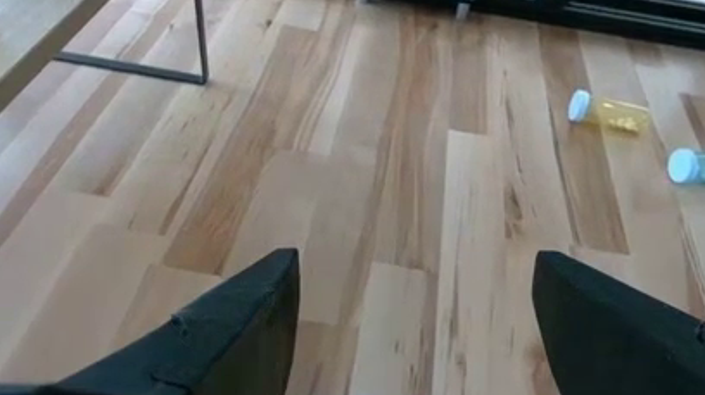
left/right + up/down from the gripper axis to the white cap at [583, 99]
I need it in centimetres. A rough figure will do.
It's 16cm to the right and 4cm down in the gripper's frame.
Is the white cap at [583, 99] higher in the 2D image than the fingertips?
Yes.
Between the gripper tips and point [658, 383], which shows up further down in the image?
In the image, point [658, 383] appears further down.
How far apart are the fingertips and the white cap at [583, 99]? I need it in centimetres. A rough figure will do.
Looks like 41cm.
